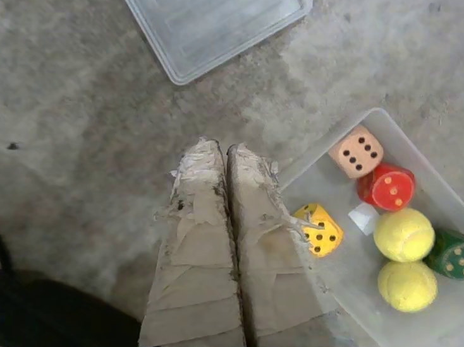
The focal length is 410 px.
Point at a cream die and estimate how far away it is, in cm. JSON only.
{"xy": [356, 151], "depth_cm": 44.5}
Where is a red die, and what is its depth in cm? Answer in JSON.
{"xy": [387, 187], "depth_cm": 45.3}
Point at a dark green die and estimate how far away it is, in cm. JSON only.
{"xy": [456, 255], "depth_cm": 46.8}
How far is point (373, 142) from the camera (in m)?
0.442
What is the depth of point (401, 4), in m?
0.453
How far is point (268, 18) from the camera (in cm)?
46.4
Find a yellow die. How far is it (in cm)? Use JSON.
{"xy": [323, 235], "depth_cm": 47.0}
